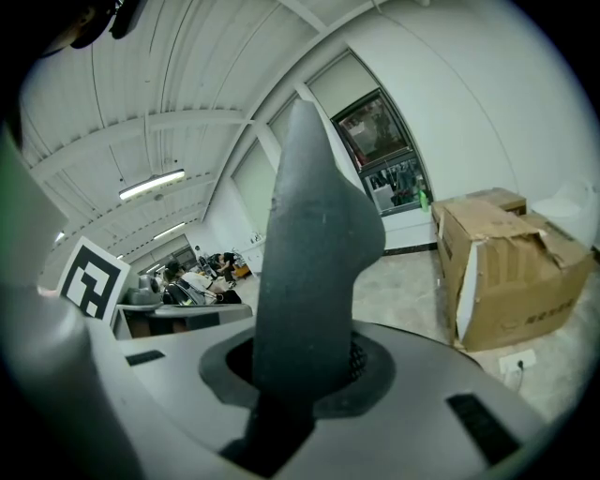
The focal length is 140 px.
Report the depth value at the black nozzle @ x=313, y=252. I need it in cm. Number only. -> 6
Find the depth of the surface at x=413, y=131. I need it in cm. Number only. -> 88
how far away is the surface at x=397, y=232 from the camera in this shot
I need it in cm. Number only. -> 143
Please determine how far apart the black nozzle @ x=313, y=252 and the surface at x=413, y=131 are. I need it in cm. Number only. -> 166
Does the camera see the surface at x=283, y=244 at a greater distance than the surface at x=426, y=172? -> no
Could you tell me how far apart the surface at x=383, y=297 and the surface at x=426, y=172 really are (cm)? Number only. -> 136
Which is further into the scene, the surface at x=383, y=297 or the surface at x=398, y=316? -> surface at x=383, y=297
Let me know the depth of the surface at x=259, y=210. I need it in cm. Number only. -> 305
